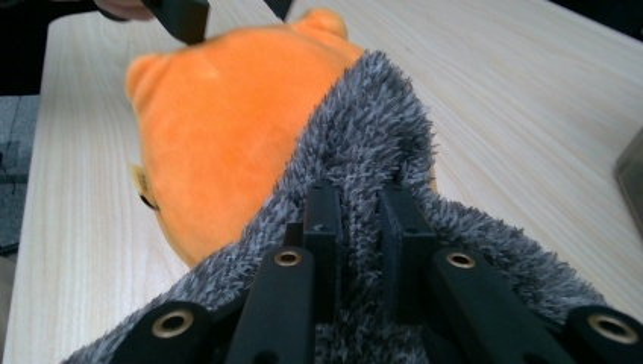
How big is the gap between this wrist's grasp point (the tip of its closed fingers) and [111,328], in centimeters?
13.7

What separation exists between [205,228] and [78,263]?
5.09 inches

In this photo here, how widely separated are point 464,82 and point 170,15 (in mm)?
268

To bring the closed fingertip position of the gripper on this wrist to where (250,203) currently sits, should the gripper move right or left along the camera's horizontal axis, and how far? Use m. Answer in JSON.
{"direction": "left", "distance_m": 0.031}

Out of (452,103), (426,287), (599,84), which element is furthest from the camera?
(599,84)

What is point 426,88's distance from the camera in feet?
0.990

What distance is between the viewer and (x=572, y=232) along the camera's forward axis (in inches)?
7.97

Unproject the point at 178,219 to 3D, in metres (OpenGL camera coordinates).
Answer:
(-0.046, -0.012, -0.107)

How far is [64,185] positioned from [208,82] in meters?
0.154

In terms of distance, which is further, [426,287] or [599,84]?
[599,84]

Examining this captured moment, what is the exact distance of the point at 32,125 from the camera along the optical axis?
50.45 inches

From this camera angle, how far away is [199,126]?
5.22 inches

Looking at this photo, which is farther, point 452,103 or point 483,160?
point 452,103

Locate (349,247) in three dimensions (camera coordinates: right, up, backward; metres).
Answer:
(0.007, -0.016, -0.083)

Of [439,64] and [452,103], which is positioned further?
[439,64]

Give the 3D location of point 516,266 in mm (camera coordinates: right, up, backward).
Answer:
(49, -21, -82)

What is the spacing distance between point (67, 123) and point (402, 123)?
28.2cm

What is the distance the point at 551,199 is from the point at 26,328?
0.310 m

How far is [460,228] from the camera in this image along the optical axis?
9.0cm

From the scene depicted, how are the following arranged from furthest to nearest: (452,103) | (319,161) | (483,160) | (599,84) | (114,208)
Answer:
1. (599,84)
2. (452,103)
3. (483,160)
4. (114,208)
5. (319,161)

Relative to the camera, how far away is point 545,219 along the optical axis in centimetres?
20.9

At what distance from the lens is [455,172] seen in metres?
0.234

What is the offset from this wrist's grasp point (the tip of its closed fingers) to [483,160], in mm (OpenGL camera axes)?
(111, 25, -131)

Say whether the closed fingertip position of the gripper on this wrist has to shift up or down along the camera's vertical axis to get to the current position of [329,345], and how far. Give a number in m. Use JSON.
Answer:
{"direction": "down", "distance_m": 0.031}

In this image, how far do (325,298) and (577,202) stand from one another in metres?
0.226

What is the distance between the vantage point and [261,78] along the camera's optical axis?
0.441 ft

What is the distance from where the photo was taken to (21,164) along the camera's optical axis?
114.9 centimetres
